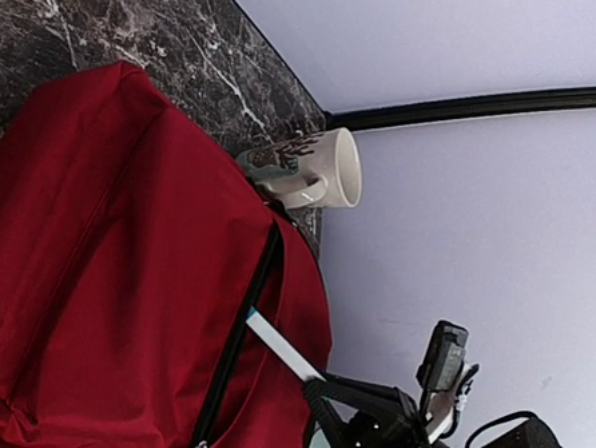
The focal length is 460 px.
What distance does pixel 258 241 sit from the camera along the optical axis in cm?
37.2

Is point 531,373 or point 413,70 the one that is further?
point 413,70

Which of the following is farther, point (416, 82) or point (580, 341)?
point (416, 82)

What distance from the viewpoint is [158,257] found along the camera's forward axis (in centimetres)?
27.7

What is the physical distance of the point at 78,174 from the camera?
0.27 m

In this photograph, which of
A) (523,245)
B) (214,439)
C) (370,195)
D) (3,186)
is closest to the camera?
(3,186)

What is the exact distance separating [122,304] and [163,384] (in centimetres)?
6.7

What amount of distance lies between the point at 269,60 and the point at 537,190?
0.52m

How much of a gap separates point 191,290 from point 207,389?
77mm

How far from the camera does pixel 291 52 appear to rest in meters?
0.75

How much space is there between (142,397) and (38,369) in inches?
2.66

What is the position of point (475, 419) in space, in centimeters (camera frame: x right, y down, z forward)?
(29.8, 31.2, 67.0)

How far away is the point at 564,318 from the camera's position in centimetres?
66.4

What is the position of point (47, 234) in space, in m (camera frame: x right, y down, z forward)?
(-0.148, 0.005, 0.243)

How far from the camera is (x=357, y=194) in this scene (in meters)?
0.55

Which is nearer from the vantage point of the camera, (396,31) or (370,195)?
(396,31)

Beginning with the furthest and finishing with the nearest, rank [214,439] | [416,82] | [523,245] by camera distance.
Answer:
[416,82] → [523,245] → [214,439]

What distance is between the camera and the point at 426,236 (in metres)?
0.81

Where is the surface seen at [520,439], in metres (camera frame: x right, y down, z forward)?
(0.176, 0.160, 0.298)

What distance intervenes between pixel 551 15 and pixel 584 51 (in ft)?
0.39

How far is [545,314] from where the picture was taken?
68.0 cm

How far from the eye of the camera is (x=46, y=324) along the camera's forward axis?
0.773ft

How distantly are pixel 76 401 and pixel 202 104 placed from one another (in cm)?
36.9
